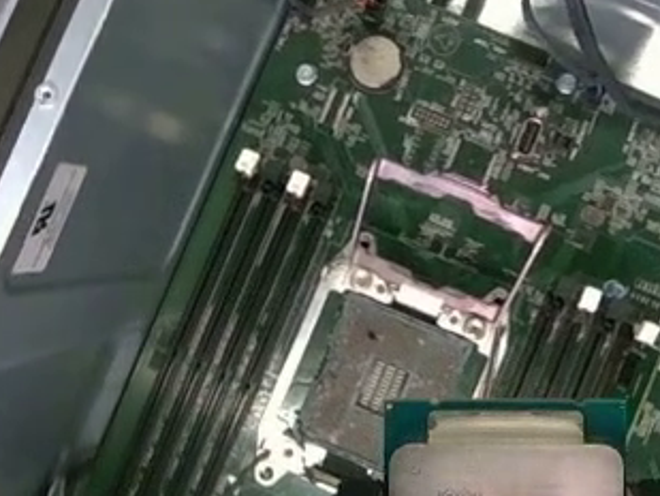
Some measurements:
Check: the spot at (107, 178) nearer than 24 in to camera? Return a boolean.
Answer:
true
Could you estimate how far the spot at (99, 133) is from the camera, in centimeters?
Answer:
Roughly 23.1 cm.
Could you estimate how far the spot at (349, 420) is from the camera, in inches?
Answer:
12.9 in or so.
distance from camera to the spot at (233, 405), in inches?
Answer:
That's 13.1 in.
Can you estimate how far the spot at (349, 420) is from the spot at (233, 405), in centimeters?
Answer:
Approximately 4.4 cm.
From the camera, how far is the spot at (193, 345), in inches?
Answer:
13.3 in from the camera.
